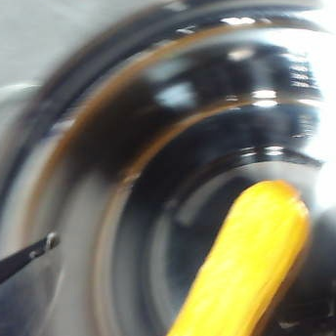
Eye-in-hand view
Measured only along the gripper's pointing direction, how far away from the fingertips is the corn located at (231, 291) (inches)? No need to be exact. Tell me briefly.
Roughly 2 in.
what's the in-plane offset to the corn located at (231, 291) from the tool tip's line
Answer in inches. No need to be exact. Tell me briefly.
0 in right and 2 in down in the gripper frame.
